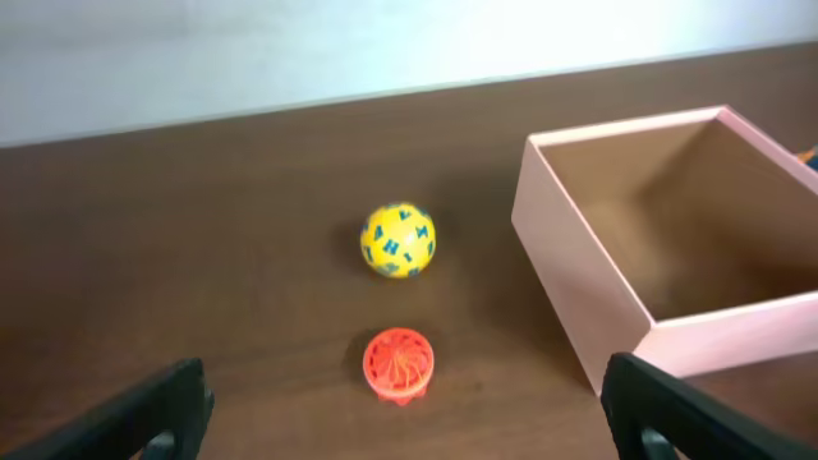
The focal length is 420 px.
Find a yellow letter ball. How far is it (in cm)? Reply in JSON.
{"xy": [399, 229], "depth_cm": 33.9}
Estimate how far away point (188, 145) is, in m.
0.542
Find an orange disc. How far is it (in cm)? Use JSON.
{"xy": [399, 357], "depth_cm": 30.2}
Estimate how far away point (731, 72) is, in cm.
59.3
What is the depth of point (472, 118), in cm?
54.9
